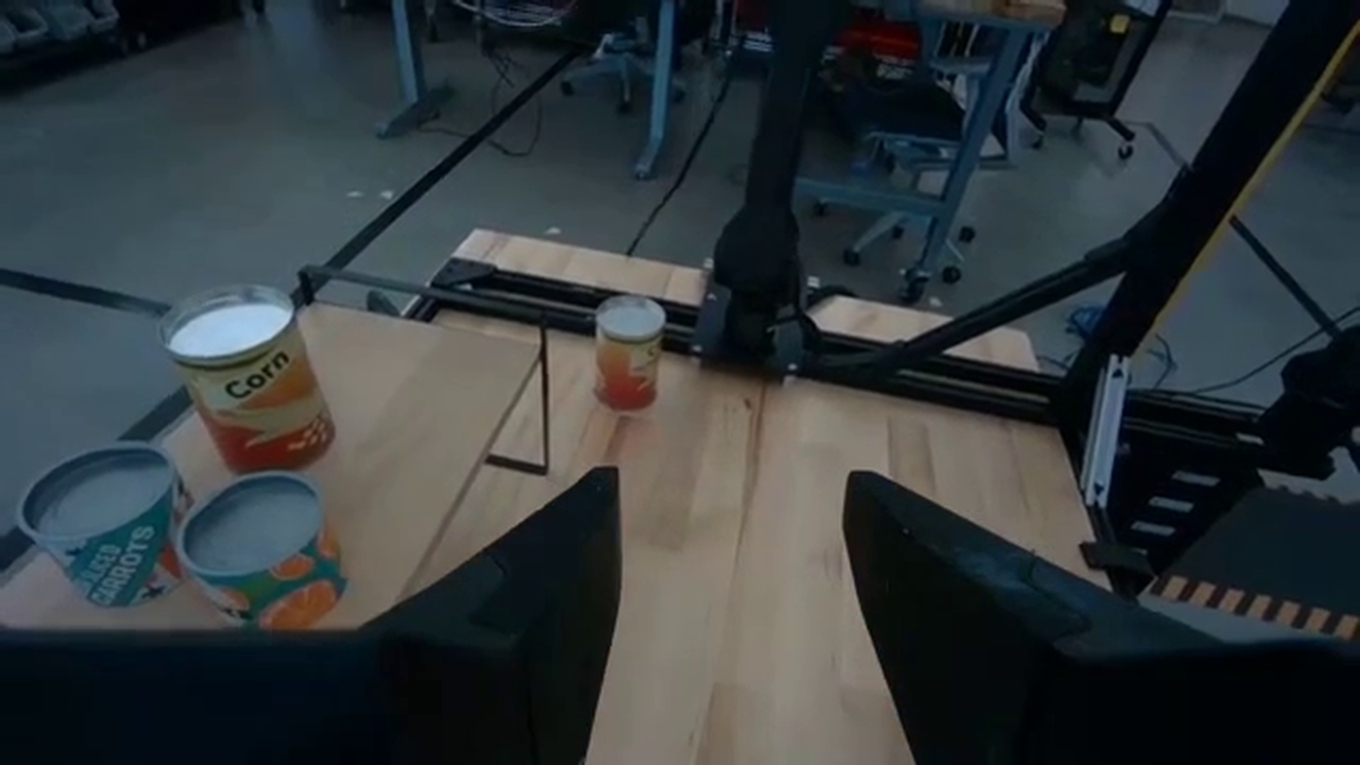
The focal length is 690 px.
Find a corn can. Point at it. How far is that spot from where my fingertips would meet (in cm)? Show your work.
Where the fingertips would meet: pixel (748, 509), depth ≈ 11.0 cm
Corn can: pixel (630, 317), depth ≈ 68.8 cm
Forward = object depth - fingertip depth = 68.8 - 11.0 = 57.8 cm
Right of the fingertips ≈ -6.4 cm
Down from the fingertips ≈ -9.0 cm
Distance = √(forward² + right² + down²) = √(57.8² + (-6.4)² + (-9.0)²) = 58.8 cm
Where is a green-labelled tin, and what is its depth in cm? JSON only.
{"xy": [258, 549], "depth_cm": 33.2}
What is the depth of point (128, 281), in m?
2.215
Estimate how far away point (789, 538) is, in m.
0.622
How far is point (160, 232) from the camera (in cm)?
244.4
